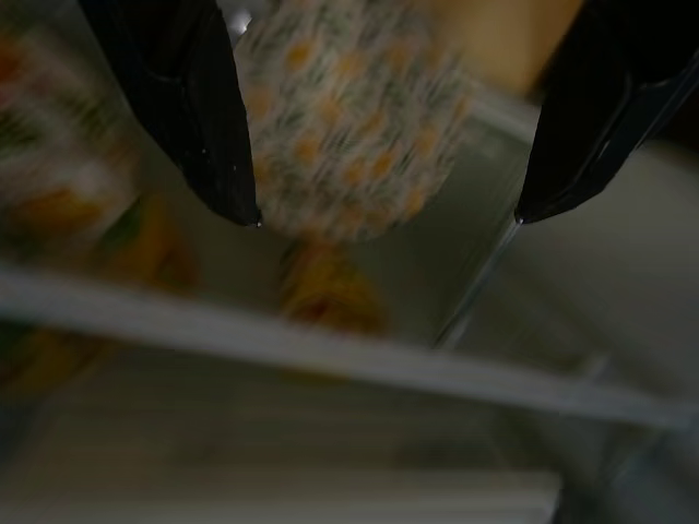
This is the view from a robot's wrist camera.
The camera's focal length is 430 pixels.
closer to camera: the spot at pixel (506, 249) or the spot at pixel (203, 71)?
The spot at pixel (203, 71)

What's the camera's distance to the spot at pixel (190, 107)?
70 millimetres

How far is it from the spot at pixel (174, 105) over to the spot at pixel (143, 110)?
6 millimetres

